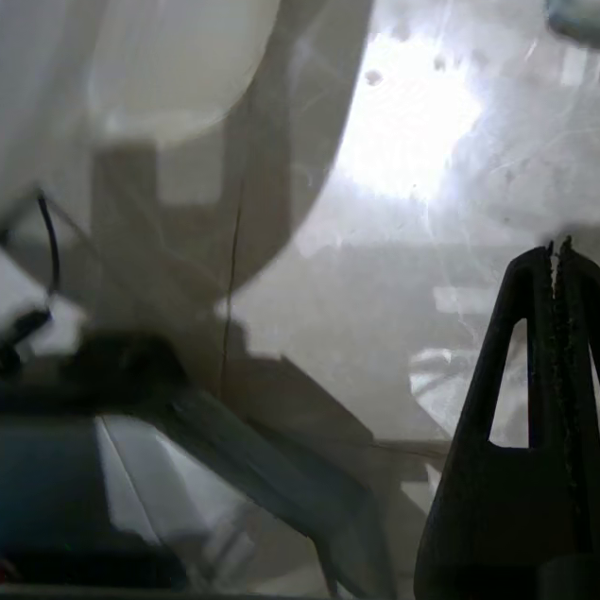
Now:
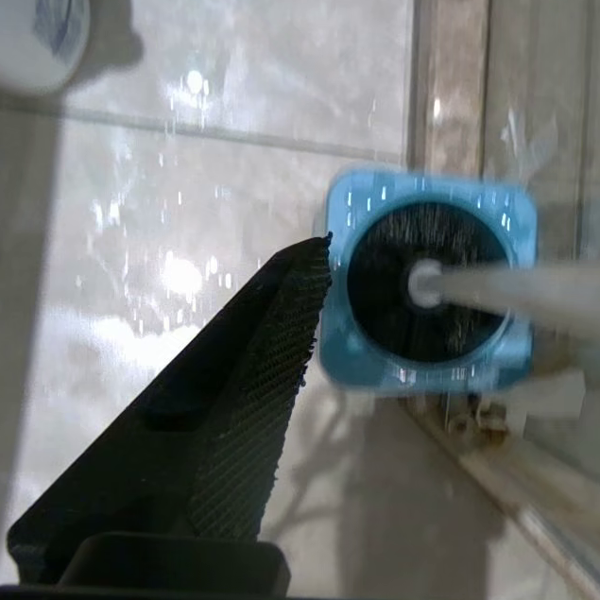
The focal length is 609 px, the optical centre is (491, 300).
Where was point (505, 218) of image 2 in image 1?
out of view
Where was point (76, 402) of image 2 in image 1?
[393, 40]
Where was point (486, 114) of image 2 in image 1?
out of view
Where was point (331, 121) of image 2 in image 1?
out of view
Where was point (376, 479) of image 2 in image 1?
[576, 137]
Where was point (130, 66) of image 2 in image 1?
out of view
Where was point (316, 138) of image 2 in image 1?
out of view
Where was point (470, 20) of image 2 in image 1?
out of view
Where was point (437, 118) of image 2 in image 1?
out of view
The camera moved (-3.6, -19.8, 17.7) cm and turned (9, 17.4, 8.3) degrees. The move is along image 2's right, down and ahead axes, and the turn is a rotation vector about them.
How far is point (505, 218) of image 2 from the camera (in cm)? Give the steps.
Match in image 1: out of view, so can't triangulate
Depth by eye ≈ 29.5 cm
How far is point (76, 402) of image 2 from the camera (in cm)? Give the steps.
Match in image 1: (393, 40)
Lens distortion: too large to triangulate
Depth by eye ≈ 38.3 cm
